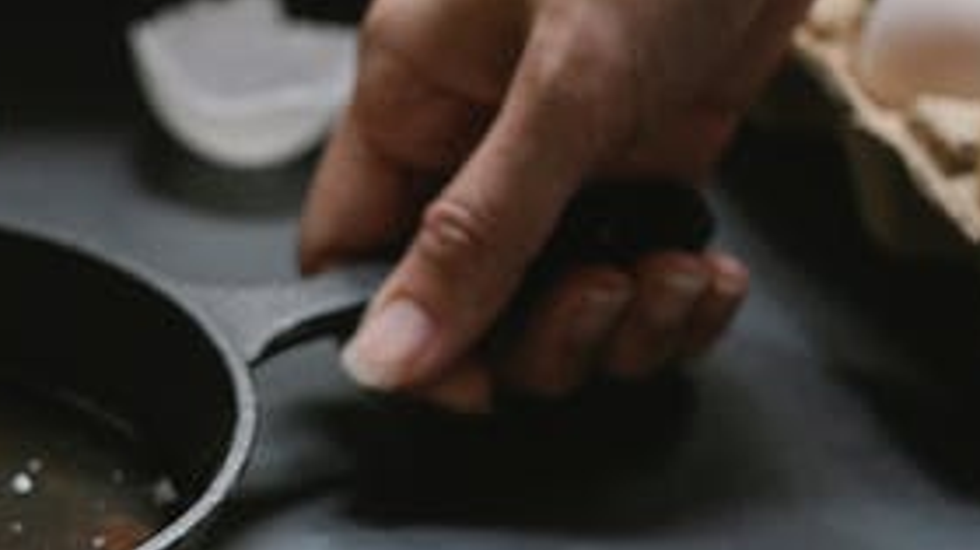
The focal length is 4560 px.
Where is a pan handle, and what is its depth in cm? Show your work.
Location: (351, 285)
Edges: (218, 327), (708, 215)
Apparent size = sqrt((708 - 218)^2 + (327 - 215)^2) = 503 px
Actual size ≈ 9.7 cm
Distance from the camera = focal length * actual size / apparent size = 4560 * 9.7 / 503 = 87.9 cm
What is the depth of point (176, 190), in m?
0.961
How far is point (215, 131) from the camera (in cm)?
95.5
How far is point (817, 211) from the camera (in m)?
0.966
